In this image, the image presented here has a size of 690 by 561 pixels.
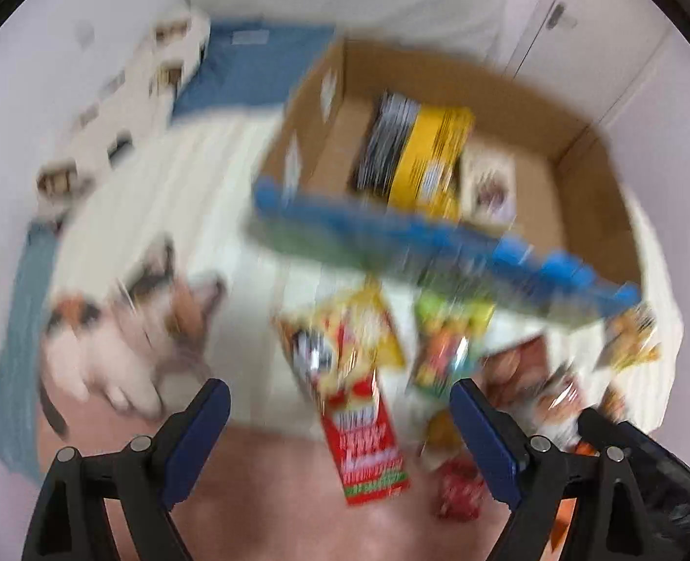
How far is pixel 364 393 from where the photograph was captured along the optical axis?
0.22 meters

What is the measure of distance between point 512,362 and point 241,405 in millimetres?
239

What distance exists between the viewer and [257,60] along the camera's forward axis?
89.7cm

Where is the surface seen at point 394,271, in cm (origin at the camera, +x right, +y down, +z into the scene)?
(3.8, -0.7, 22.7)

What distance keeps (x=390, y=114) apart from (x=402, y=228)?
20.2cm

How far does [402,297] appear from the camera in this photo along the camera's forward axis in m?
0.25

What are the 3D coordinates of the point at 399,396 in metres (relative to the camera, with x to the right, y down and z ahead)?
(0.044, 0.092, 0.221)

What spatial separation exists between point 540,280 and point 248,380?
22.9 centimetres

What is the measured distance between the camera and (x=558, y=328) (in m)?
0.24

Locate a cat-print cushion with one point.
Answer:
[132, 336]

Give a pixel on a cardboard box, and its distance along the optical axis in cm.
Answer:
(580, 179), 26.0 cm

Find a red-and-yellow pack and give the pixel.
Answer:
(351, 385)

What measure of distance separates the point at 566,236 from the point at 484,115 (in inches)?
6.82

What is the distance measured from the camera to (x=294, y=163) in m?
0.23

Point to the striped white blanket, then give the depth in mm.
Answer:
[180,199], 249 mm

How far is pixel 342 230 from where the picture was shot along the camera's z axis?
0.18 metres

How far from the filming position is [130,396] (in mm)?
190

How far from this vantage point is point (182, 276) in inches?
9.12

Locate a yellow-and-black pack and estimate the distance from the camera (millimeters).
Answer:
(415,155), 259 millimeters
